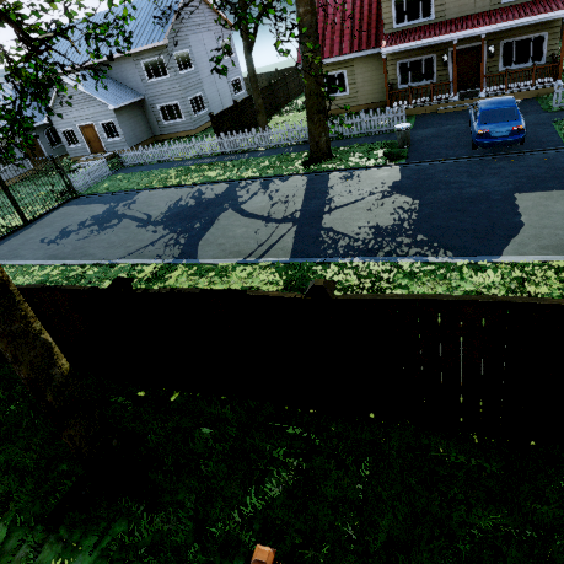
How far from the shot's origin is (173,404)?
24.4 ft

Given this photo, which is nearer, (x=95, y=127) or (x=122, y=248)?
(x=122, y=248)

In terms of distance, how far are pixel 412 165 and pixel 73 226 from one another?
15174 millimetres

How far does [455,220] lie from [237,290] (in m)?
7.80

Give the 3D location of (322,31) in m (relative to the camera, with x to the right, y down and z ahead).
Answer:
(2.42, -14.93, 22.28)

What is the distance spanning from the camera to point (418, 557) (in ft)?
15.2

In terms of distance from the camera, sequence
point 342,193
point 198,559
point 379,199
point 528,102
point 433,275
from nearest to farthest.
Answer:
1. point 198,559
2. point 433,275
3. point 379,199
4. point 342,193
5. point 528,102

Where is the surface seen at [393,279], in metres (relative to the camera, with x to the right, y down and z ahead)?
(2.65, -0.09, 9.28)

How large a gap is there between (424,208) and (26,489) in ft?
37.4

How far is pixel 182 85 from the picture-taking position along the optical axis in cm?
2721

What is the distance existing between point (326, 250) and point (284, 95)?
24054mm

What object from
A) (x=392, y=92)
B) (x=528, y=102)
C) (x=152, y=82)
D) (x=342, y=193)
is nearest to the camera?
(x=342, y=193)

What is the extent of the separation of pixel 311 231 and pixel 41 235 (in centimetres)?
1337

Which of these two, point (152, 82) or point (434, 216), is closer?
point (434, 216)

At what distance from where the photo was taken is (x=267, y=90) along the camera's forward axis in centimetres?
2778

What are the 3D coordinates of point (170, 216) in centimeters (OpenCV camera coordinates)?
(-464, -276, 1629)

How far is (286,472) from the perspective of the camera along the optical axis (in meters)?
5.81

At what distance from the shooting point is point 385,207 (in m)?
12.5

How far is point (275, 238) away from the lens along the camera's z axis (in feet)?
40.9

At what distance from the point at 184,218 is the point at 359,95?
1419 cm

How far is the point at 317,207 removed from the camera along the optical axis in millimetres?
13709

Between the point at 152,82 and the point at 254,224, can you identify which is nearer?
the point at 254,224

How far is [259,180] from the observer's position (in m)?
17.7
